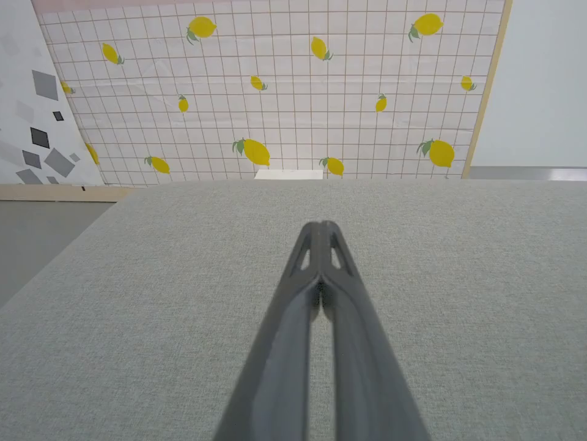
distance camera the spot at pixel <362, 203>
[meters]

Estimated at 0.385 m.

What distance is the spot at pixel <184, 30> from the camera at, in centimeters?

The camera is 77.8 cm from the spot at pixel <184, 30>.

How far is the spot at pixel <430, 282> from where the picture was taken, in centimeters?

Looks like 26.4 cm.

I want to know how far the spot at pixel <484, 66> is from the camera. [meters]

The camera is 0.748 m from the spot at pixel <484, 66>.

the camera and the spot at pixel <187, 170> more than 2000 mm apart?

no

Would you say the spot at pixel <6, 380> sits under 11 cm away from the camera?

no

